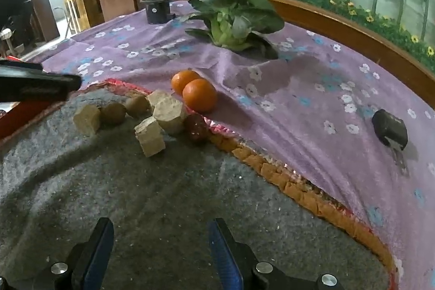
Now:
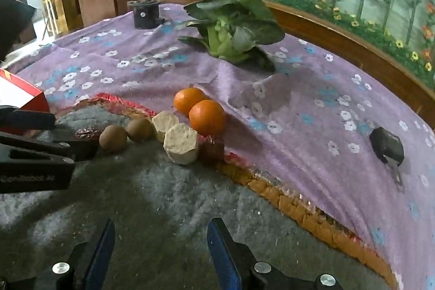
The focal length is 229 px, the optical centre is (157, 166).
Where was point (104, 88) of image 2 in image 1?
[112, 75]
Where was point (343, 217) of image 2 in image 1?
[333, 189]
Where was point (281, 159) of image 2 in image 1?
[270, 132]
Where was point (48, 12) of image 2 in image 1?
[70, 11]
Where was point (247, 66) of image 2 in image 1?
[249, 54]
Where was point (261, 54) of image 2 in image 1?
[264, 43]
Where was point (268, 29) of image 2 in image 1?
[266, 18]
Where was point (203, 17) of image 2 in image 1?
[207, 9]
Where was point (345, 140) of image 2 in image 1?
[344, 122]
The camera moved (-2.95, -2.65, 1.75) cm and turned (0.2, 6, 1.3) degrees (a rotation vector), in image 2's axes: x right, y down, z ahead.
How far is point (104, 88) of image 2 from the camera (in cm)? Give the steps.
In image 1: (112, 75)
Lens distortion: too large to triangulate
Estimated depth ≈ 27.4 cm
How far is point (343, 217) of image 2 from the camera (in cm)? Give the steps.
In image 1: (333, 189)
Lens distortion: too large to triangulate
Estimated depth ≈ 14.2 cm
